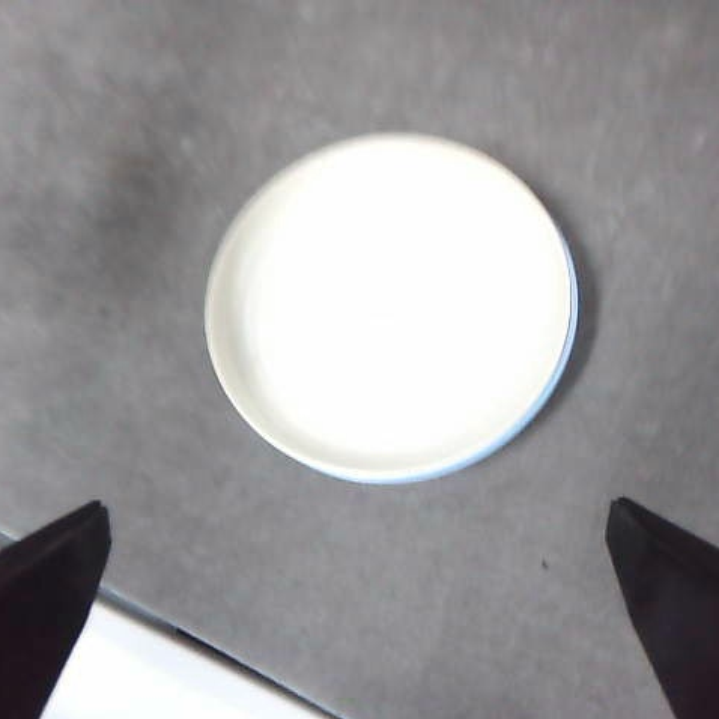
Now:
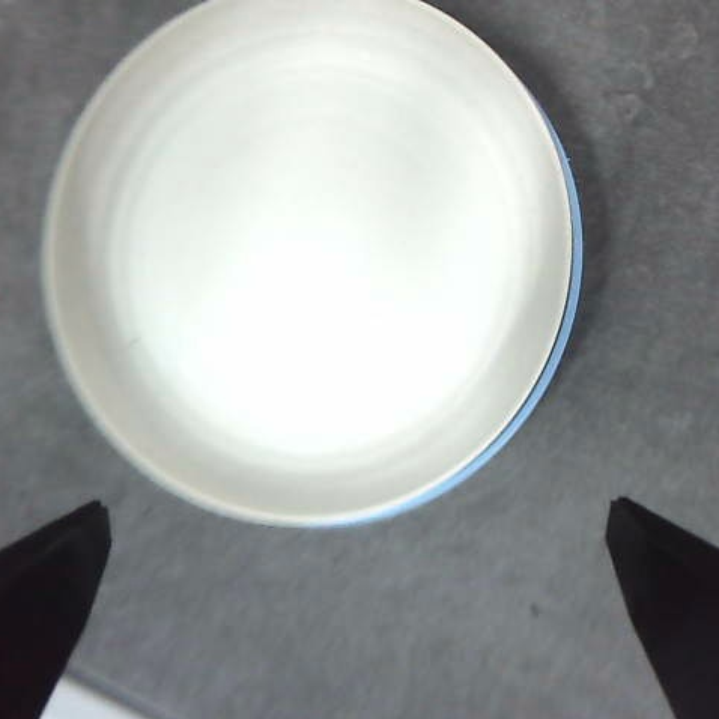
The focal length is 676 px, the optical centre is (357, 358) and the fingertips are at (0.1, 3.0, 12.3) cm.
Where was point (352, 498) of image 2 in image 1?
[399, 464]
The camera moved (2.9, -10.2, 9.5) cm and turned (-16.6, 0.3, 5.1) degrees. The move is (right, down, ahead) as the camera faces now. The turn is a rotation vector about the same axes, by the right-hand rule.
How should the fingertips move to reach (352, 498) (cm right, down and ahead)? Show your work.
Match in image 1: (399, 464)
Lens distortion: small
With the camera's turn undone = (399, 464) rotated by (16.6, -0.3, -5.1) degrees = (396, 263)
Parallax in y = 263 - 498 = -235 px
Pixels from centre = 263 - 358 = -95 px
Depth = (focal length * move down - pixels from centre * move ahead) / parallax = (676 * (-10.2) - (-95) * 9.5) / (-235) = (-6895.2 - (-902.5)) / (-235) = -5992.7 / (-235) = 25.5 cm
Right of the camera = (x - centre x) * depth / focal length = (352 - 357) * 25.5 / 676 = -0.2 cm
Down from the camera = (y - centre y) * depth / focal length = (498 - 358) * 25.5 / 676 = 5.3 cm
From the fingertips = (right, down, depth) - fingertips = (-0.2, 5.3, 25.5) - (0.1, 3.0, 12.3) = (-0.3, 2.3, 13.2) cm
Would the fingertips close on that exact spot? no
